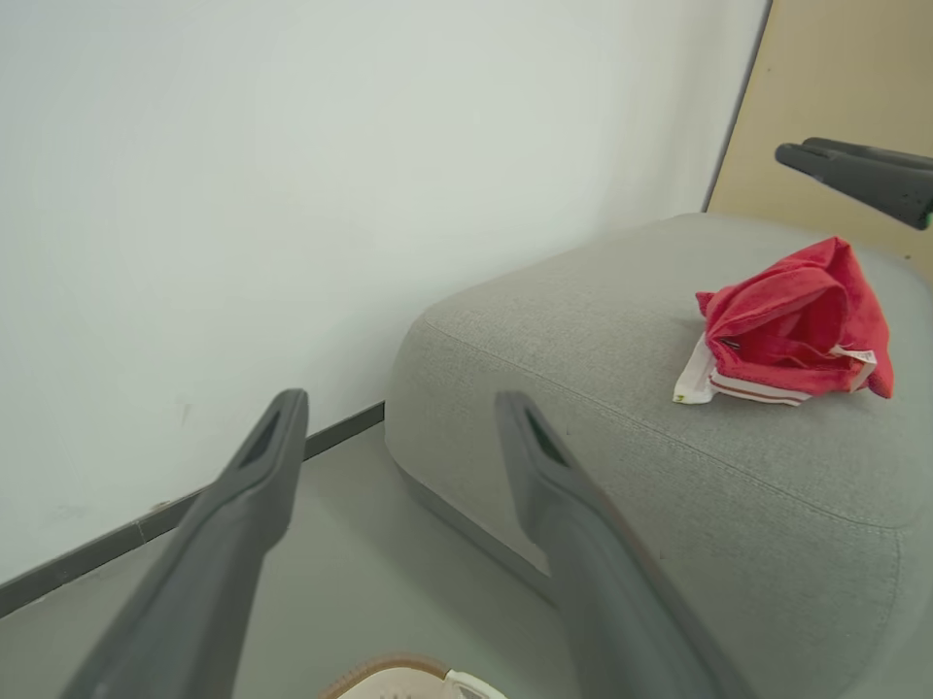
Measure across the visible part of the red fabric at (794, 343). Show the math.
Real span ≈ 14.8 cm
Edges: (721, 373), (880, 309)
Span in the image = sqrt((880 - 721)^2 + (373 - 309)^2) = 171 px
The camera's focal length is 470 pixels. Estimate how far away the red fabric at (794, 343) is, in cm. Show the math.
Depth = focal length * real span / span in the image = 470 * 14.8 / 171 = 40.7 cm
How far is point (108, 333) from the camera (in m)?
0.568
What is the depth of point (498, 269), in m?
1.056
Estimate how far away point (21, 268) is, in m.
0.483
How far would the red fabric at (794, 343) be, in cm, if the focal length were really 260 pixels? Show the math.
Depth = focal length * real span / span in the image = 260 * 14.8 / 171 = 22.5 cm
